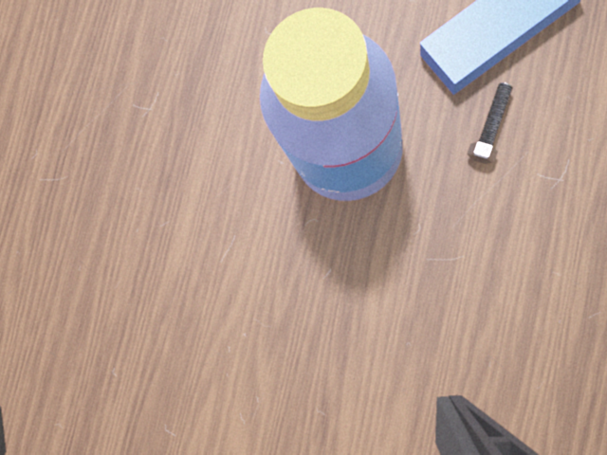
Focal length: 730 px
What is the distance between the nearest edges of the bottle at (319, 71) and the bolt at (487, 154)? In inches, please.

~1.0 in

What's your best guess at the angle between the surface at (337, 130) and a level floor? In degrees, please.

~63 deg

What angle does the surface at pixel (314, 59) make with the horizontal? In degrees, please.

~0 deg

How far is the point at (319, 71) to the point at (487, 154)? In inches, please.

~3.8 in

